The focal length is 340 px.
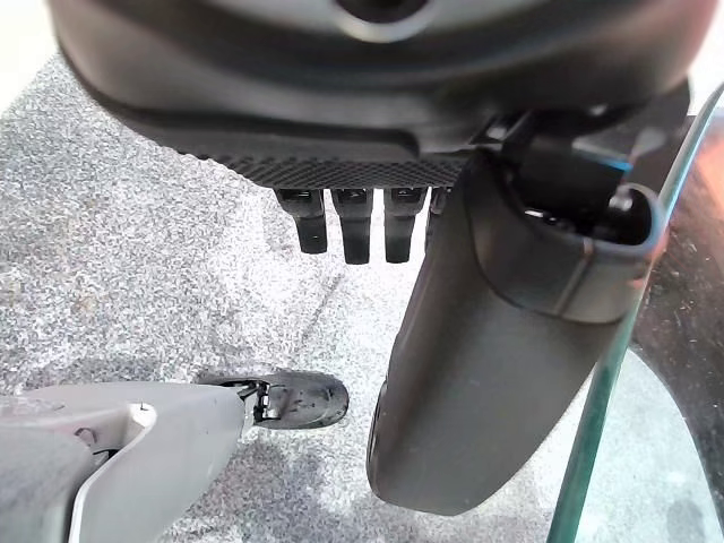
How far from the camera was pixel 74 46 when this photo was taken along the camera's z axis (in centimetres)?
4.4

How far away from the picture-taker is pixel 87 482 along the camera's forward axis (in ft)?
0.389

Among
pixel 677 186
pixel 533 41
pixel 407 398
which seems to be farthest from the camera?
pixel 677 186

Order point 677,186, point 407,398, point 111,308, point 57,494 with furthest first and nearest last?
point 111,308 → point 677,186 → point 57,494 → point 407,398

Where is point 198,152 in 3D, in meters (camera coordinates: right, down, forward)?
(-0.032, -0.024, 0.061)

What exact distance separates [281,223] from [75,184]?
0.848 ft

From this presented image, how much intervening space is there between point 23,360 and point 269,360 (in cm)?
26.8

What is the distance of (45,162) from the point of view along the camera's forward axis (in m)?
0.435

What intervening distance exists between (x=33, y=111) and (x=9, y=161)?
0.253ft

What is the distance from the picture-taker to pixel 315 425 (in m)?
0.424

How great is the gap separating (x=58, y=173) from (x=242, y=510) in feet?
1.573

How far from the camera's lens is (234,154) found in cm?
6.3

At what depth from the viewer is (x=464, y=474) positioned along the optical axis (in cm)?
7.4

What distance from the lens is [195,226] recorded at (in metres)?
0.461

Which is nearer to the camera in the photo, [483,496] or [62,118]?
[483,496]

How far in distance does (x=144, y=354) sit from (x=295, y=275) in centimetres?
20.3

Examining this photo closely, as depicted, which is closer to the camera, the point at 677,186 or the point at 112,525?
the point at 112,525

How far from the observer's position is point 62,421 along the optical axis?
14.3cm

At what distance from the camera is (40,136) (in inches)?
17.33

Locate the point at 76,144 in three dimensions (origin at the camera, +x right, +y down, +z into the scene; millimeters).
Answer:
(-396, -187, 449)

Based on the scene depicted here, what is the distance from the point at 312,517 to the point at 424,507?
40.7cm

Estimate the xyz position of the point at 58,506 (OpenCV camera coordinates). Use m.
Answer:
(-0.101, 0.070, 0.107)

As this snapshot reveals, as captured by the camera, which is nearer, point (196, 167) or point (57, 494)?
point (57, 494)
